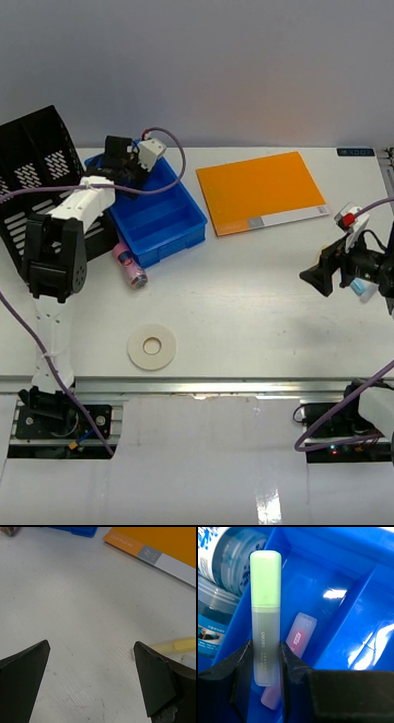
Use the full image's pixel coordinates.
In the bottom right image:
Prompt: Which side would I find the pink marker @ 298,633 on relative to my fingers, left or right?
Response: Right

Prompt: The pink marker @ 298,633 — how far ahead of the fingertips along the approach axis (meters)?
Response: 0.017 m

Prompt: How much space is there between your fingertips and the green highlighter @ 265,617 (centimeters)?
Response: 3.4 cm

